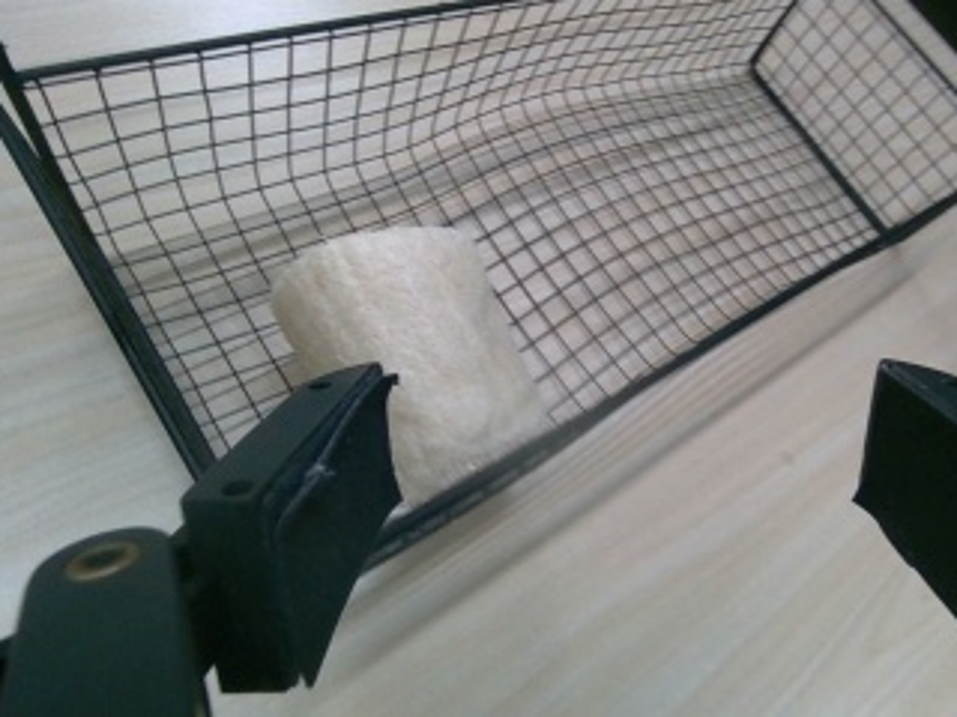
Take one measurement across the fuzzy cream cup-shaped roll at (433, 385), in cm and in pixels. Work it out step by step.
Real size ~ 7.2 cm
Edge pixels: (349, 238), (480, 466)
Size in pixels = sqrt((480 - 349)**2 + (466 - 238)**2) = 263 px
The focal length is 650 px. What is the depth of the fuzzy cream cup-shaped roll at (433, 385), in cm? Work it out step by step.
Distance from the camera = focal length * real size / size in pixels = 650 * 7.2 / 263 = 17.8 cm
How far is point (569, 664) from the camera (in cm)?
21.7
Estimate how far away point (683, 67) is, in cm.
37.7
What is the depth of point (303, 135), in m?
0.266
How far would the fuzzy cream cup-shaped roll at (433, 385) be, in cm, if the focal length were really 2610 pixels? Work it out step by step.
Distance from the camera = focal length * real size / size in pixels = 2610 * 7.2 / 263 = 71.5 cm
